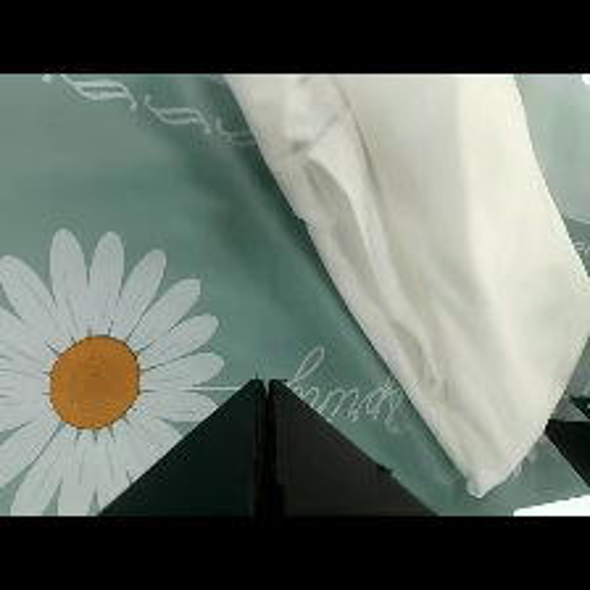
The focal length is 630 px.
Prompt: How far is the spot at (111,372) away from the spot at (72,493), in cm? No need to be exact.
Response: About 5 cm.

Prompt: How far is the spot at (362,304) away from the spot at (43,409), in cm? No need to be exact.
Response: About 17 cm.

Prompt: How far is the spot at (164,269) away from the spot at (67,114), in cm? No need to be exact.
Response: About 7 cm.

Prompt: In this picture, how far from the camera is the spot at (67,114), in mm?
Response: Somewhere near 239 mm.

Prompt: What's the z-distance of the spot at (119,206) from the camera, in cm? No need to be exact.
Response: The depth is 26 cm.

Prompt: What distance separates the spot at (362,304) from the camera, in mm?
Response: Maybe 337 mm.

